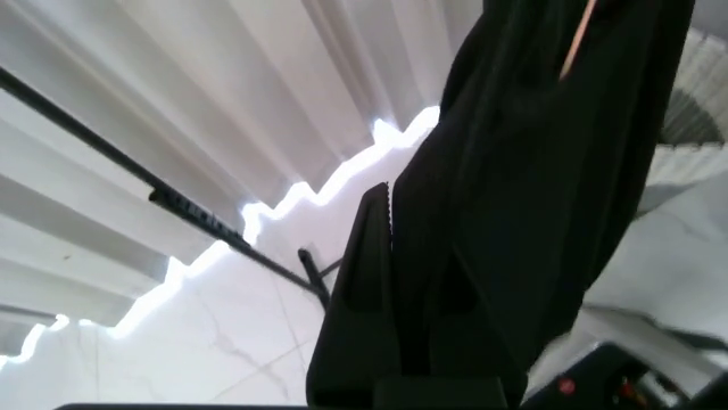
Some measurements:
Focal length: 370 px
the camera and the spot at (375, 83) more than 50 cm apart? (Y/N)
Y
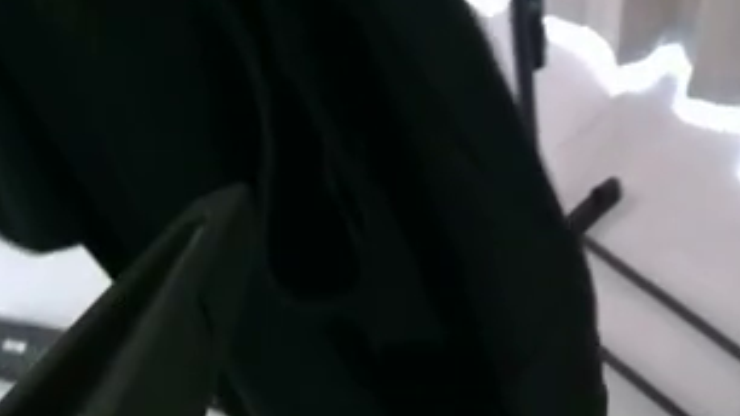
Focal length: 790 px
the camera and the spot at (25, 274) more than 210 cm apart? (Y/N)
N
